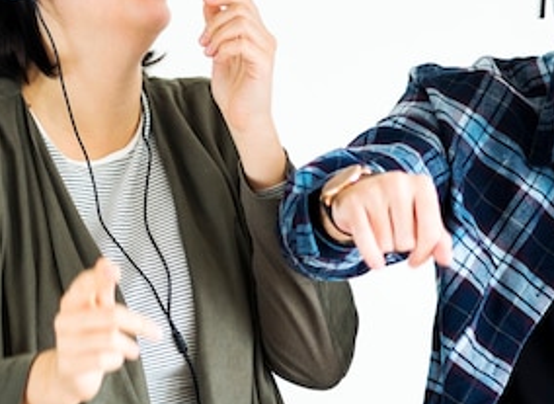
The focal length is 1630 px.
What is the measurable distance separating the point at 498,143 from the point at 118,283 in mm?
456

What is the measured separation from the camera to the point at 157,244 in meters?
1.85

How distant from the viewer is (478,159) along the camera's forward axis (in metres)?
1.84

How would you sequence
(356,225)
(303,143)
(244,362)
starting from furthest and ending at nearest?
(303,143) > (244,362) > (356,225)

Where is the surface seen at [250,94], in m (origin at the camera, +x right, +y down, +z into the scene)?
(-0.03, -0.12, 1.80)

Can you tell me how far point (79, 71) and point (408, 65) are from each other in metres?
1.10

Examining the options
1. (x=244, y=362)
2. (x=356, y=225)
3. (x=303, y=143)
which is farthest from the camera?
(x=303, y=143)

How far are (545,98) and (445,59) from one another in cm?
103

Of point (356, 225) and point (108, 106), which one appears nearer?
point (356, 225)

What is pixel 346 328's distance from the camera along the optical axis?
1907mm

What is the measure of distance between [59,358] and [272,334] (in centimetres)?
43

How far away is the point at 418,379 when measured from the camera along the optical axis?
2927 mm

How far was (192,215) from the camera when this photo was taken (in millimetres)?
1878

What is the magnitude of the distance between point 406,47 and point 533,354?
1.19 metres

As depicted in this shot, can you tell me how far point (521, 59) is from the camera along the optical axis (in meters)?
1.94

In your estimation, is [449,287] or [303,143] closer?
[449,287]

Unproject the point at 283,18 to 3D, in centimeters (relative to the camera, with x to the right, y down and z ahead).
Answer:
(1, -32, 284)

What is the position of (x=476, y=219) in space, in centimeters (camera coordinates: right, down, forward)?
(23, 2, 183)

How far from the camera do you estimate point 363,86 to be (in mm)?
2852

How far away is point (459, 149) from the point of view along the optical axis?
1.82 metres

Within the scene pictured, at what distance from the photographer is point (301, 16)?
2838 mm

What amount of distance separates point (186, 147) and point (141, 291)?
0.19 meters

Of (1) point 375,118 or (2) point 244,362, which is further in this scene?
(1) point 375,118
